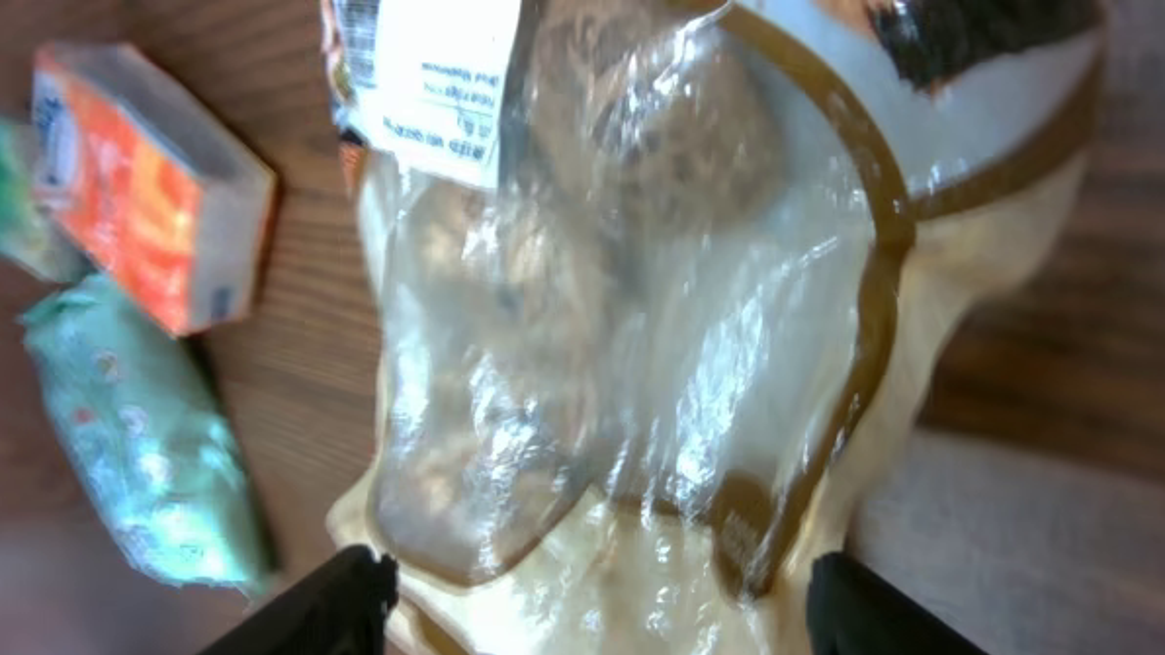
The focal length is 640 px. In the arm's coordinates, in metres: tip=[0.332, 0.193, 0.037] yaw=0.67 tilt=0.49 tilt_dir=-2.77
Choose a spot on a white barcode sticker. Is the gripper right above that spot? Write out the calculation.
White barcode sticker: pixel (442, 40)
Spot straight below the gripper: (668, 512)
Offset right in the picture ≈ -0.038 m
Offset up in the picture ≈ 0.080 m
Picture right, in the arm's axes = (cos(yaw), sin(yaw)) = (cos(0.67), sin(0.67)) = (0.784, 0.621)
Picture up, in the arm's axes = (-sin(yaw), cos(yaw)) = (-0.621, 0.784)
Move = offset right · picture right + offset up · picture up = -0.038 · (0.784, 0.621) + 0.080 · (-0.621, 0.784) = (-0.079, 0.039) m
Target = tip + move = (0.332, 0.193) + (-0.079, 0.039) = (0.253, 0.232) m
Length of the move = √((-0.079)² + 0.039²) = 0.088 m
Lined up (within 0.02 m)? 0.088 ≥ 0.02, so no
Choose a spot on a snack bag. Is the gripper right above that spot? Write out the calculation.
Snack bag: pixel (155, 188)
Spot straight below the gripper: (668, 512)
Offset right in the picture ≈ -0.142 m
Offset up in the picture ≈ 0.054 m
Picture right, in the arm's axes = (cos(yaw), sin(yaw)) = (cos(0.67), sin(0.67)) = (0.784, 0.621)
Picture up, in the arm's axes = (-sin(yaw), cos(yaw)) = (-0.621, 0.784)
Move = offset right · picture right + offset up · picture up = -0.142 · (0.784, 0.621) + 0.054 · (-0.621, 0.784) = (-0.145, -0.046) m
Target = tip + move = (0.332, 0.193) + (-0.145, -0.046) = (0.187, 0.147) m
Length of the move = √((-0.145)² + (-0.046)²) = 0.152 m
Lined up (within 0.02 m)? 0.152 ≥ 0.02, so no
